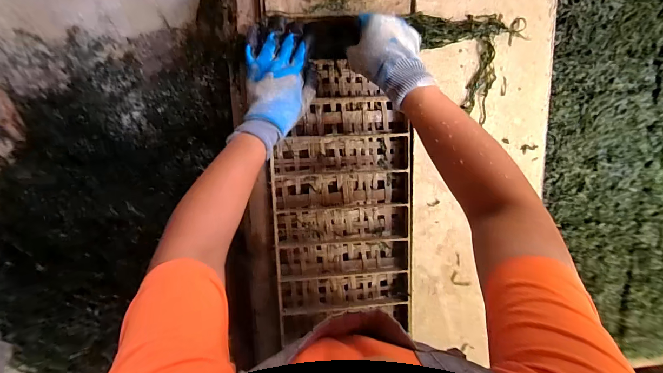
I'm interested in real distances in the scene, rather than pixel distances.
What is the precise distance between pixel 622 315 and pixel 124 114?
41.65 inches

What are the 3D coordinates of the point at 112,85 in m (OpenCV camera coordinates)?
(-0.448, -0.206, 0.635)

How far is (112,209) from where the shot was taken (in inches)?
18.96

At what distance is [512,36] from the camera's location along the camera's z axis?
0.501 meters

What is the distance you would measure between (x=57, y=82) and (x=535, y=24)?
0.911 m

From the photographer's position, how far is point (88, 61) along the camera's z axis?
0.646 meters

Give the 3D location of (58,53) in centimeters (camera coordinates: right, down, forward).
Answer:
(-55.7, -27.2, 63.3)

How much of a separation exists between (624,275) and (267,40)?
30.87 inches

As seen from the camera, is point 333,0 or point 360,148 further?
point 360,148

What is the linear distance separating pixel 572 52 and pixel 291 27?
0.474 metres

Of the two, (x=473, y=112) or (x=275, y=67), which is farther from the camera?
(x=473, y=112)

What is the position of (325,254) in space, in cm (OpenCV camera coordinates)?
(-1.0, 12.1, 54.9)

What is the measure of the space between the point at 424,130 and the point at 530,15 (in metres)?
0.317

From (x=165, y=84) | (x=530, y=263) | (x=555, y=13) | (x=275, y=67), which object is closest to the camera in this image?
(x=530, y=263)

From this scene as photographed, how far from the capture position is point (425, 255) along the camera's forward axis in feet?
1.779

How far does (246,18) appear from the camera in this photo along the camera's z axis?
480 millimetres

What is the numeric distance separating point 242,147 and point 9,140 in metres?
0.541

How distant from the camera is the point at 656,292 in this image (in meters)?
0.618

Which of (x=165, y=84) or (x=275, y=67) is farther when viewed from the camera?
(x=165, y=84)

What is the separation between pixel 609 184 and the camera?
22.66 inches

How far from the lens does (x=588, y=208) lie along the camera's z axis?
22.66 inches

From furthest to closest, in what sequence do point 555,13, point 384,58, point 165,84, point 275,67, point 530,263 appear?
point 165,84, point 555,13, point 275,67, point 384,58, point 530,263

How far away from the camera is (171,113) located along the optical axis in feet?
1.941
